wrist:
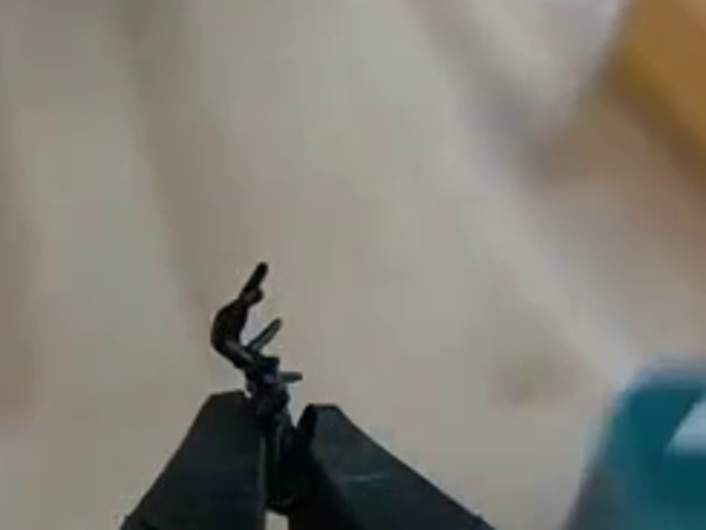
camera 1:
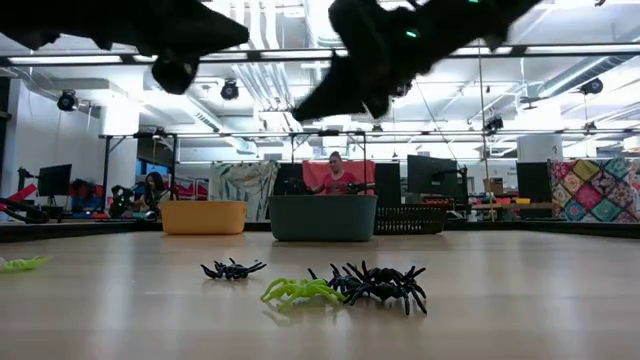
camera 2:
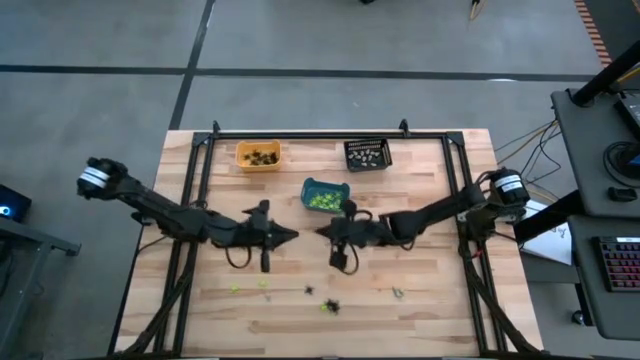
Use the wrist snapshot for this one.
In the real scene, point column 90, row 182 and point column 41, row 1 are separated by 12 centimeters, point to point.
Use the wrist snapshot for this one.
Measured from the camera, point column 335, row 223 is 34 centimeters away.
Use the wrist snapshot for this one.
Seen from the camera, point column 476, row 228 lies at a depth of 35 centimeters.
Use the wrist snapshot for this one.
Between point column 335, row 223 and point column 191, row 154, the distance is 6 centimeters.
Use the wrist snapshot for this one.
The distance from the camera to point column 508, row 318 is 32 centimeters.
